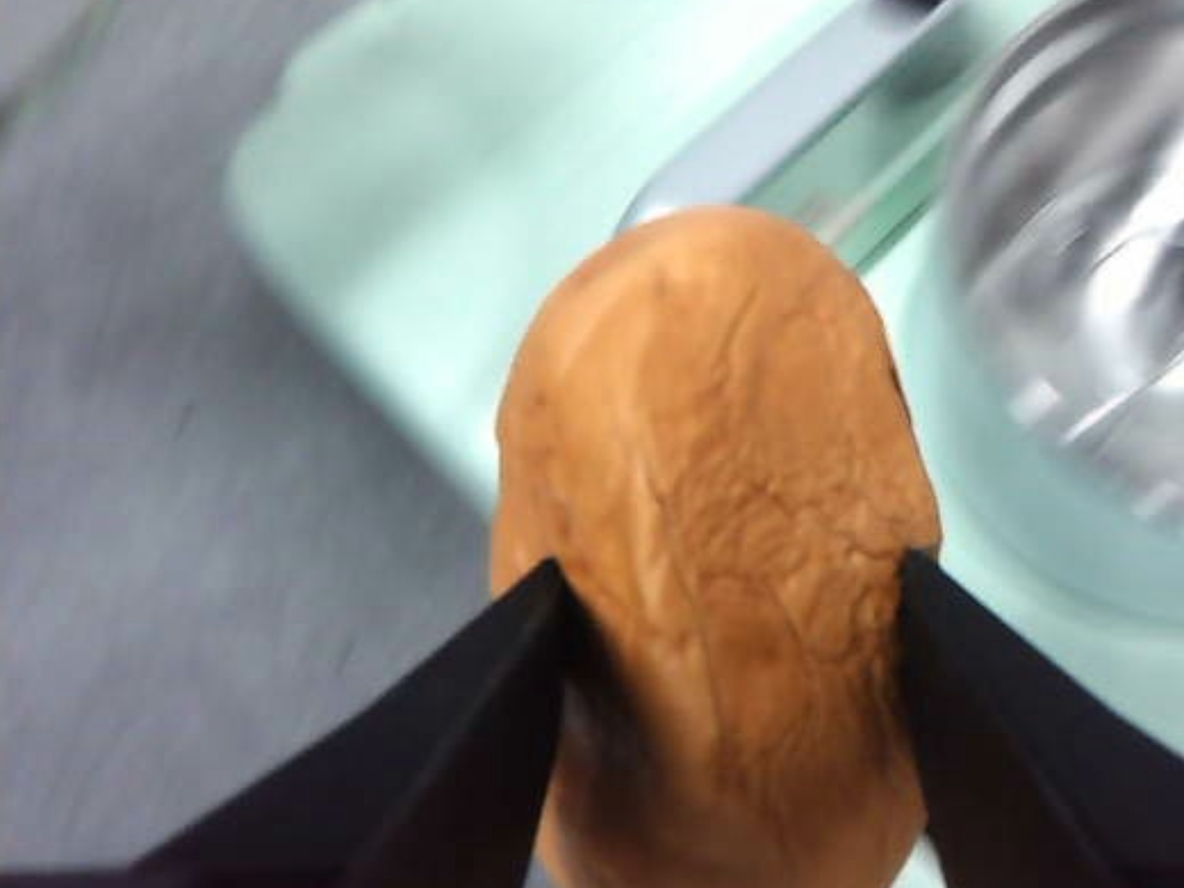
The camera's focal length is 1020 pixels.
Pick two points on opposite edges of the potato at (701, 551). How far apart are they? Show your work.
Actual size ~ 4.9 cm
Edges: (492, 551), (907, 551)
Size in the image = 907 - 492 = 415 px
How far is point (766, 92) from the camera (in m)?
0.274
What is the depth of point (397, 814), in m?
0.073
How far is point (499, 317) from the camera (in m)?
0.293
